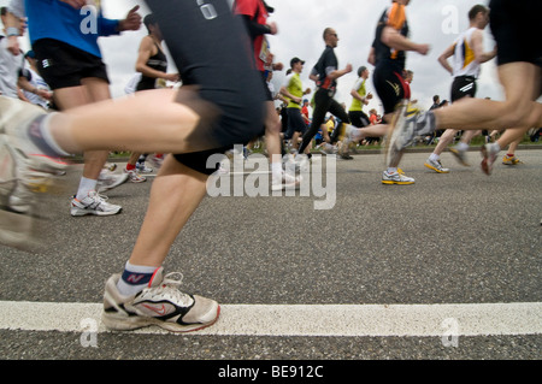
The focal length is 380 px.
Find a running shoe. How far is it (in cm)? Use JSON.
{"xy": [158, 306], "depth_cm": 99.0}
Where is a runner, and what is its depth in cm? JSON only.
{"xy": [463, 81], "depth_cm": 360.6}
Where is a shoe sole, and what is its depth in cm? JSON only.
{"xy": [151, 322], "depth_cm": 101.9}
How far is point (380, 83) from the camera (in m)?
3.061
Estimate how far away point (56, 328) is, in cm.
99.8
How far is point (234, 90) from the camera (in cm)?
83.7
